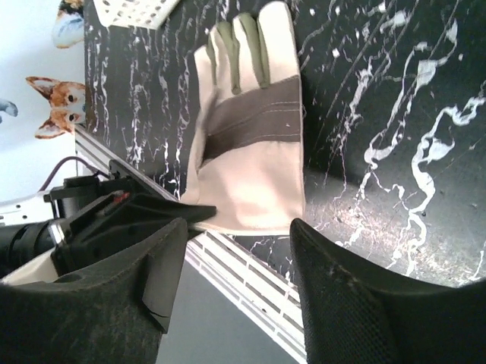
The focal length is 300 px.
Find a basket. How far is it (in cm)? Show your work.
Pixel: (149, 14)
Edge pixels: (98, 14), (168, 14)
Apparent size = 168 − 98 = 70 px
Real size ≈ 9.3 cm
Depth = focal length × real size ÷ apparent size = 300 × 9.3 ÷ 70 = 39.9 cm
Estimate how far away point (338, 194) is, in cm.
29.9
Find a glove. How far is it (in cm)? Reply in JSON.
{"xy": [247, 153], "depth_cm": 29.2}
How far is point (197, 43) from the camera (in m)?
0.40
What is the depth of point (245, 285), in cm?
41.9
